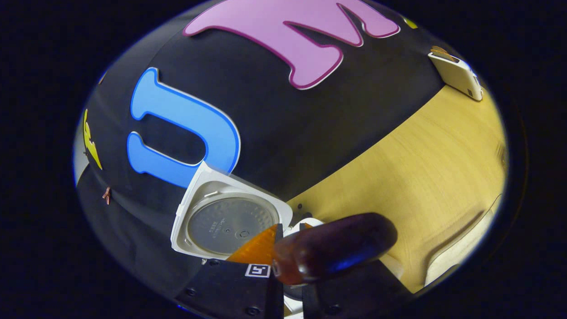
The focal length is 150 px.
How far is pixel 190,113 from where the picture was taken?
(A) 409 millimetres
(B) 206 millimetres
B
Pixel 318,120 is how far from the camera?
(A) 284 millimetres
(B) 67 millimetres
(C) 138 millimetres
A
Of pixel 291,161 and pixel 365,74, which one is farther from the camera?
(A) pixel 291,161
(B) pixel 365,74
A
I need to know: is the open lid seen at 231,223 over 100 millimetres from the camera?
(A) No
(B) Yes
B
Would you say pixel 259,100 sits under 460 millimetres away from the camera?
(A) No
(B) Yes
B
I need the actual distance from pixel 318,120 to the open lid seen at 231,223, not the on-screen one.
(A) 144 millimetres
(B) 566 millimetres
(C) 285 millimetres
C
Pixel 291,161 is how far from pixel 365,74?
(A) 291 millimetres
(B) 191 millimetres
A
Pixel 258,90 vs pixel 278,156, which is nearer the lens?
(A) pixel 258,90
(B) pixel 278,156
A
